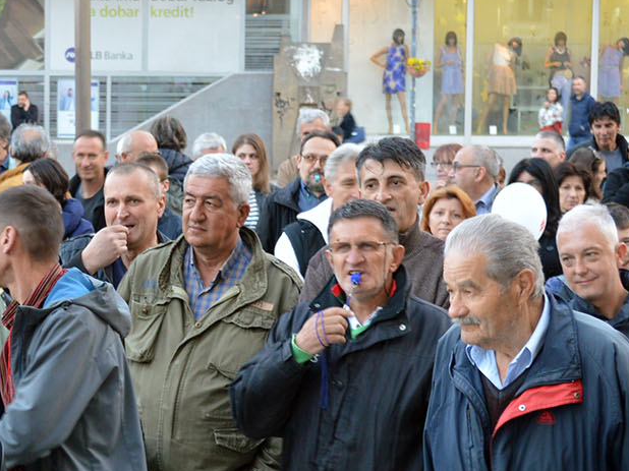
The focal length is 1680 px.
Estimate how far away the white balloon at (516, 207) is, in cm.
752.7
